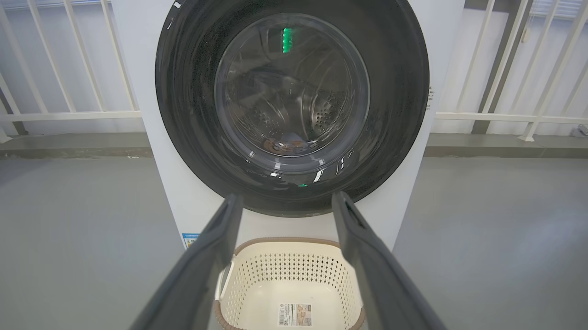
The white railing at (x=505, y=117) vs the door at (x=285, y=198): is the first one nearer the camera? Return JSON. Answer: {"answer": false}
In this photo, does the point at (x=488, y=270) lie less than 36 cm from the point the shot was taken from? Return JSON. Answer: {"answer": false}
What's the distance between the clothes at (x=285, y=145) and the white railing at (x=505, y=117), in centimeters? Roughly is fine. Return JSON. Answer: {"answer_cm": 148}
